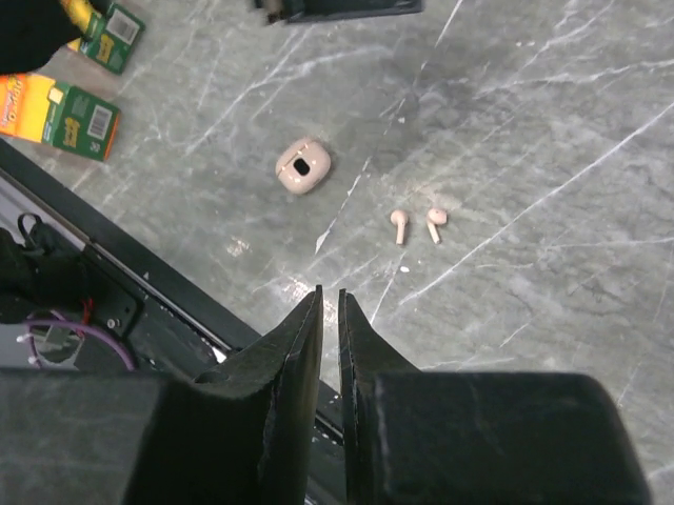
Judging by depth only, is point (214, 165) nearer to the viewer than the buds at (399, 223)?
nope
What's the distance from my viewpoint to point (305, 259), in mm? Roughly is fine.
Point (305, 259) sits about 415 millimetres away.
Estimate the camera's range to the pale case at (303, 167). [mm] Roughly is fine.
Somewhere near 398 millimetres.
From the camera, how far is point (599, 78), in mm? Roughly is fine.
Roughly 347 millimetres.
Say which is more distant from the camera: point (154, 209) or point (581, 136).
Point (154, 209) is further.
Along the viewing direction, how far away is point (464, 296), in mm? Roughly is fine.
I'd say 366 millimetres.
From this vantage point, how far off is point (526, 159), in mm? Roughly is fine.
Roughly 359 millimetres.
